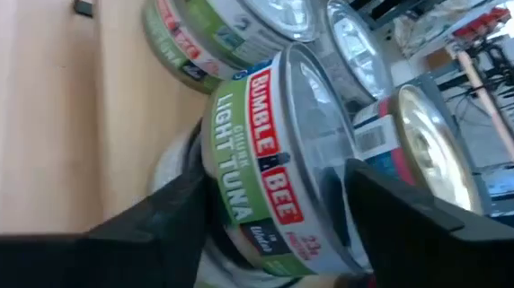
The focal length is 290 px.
Q: Which vertical way does the arm shift, in its camera's picture, to aim straight at the grey-topped tin at pixel (265, 172)? Tell me briefly.
A: Up, as the camera sees it.
